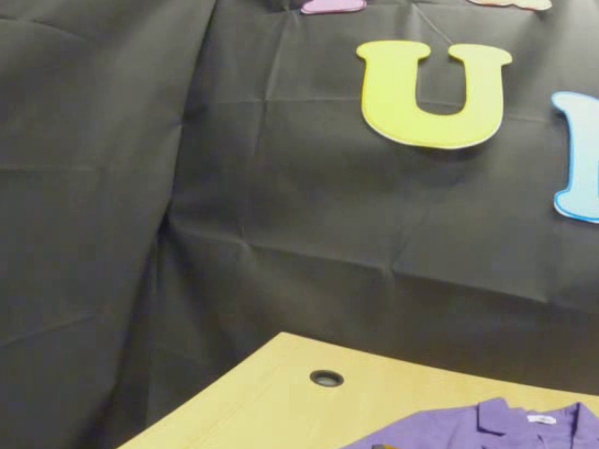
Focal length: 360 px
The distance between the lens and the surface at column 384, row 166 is 77.3 cm.
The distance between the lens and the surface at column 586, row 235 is 56.8 cm.
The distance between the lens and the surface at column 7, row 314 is 55.1 cm.
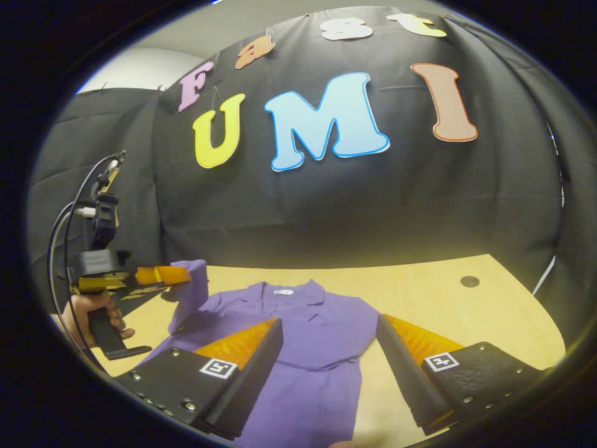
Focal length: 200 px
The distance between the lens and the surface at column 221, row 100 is 62.3 cm.
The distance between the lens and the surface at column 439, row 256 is 48.1 cm.
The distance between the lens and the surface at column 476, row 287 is 30.2 cm.
